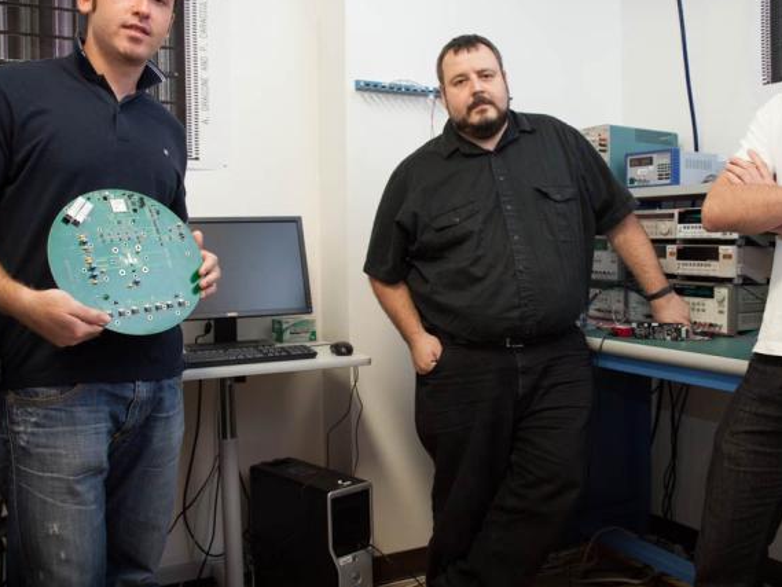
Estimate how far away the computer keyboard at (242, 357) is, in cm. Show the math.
Edges: (184, 358), (314, 347)
Actual size ≈ 38.9 cm
Apparent size = √((314 - 184)² + (358 - 347)²) = 130 px
Focal length ≈ 740 px
Depth = focal length · actual size / apparent size = 740 · 38.9 / 130 = 221.4 cm
